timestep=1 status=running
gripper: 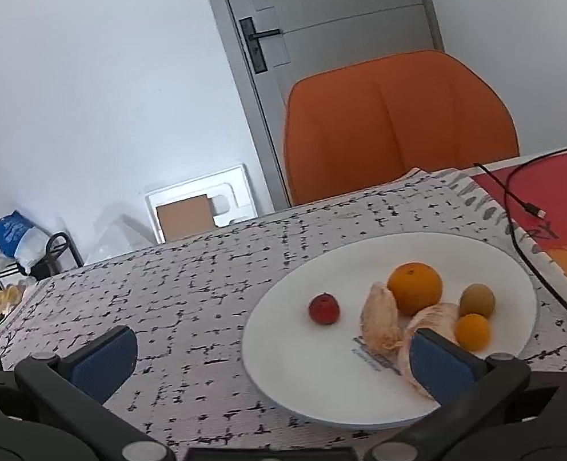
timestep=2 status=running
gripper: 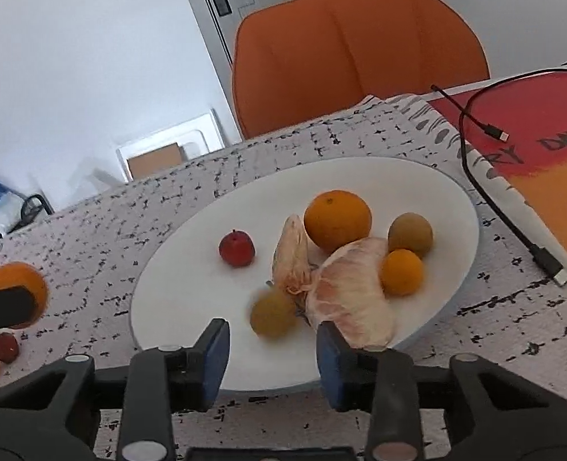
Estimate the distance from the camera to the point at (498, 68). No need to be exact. ~114 cm
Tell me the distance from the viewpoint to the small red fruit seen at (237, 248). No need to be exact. ~29 cm
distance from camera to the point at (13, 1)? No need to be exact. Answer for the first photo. ~147 cm
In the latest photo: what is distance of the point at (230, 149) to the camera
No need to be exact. ~54 cm
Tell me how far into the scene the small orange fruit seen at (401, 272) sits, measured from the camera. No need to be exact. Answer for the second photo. ~22 cm
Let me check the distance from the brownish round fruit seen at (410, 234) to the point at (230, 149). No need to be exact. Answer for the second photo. ~36 cm
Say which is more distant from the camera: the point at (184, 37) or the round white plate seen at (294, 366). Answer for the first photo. the point at (184, 37)
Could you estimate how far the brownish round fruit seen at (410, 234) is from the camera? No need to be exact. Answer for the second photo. ~23 cm
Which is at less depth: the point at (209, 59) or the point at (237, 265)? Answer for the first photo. the point at (237, 265)
